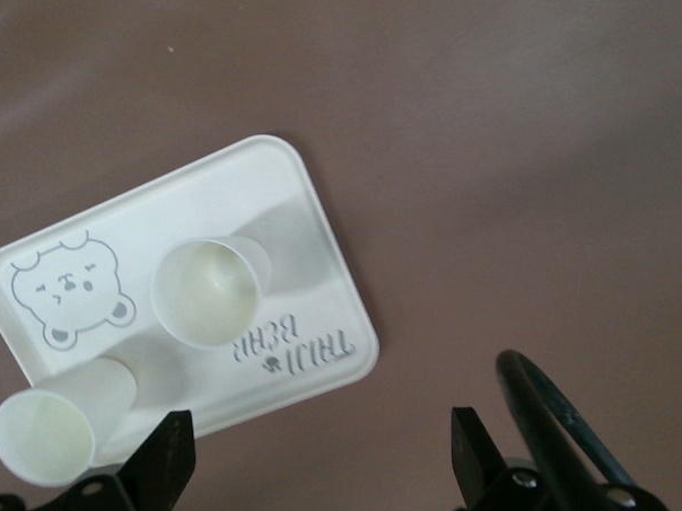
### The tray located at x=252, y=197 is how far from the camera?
14.3 inches

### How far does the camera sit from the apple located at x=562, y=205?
I can't spot any apple.

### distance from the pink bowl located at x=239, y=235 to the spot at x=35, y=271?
This photo doesn't show any pink bowl.

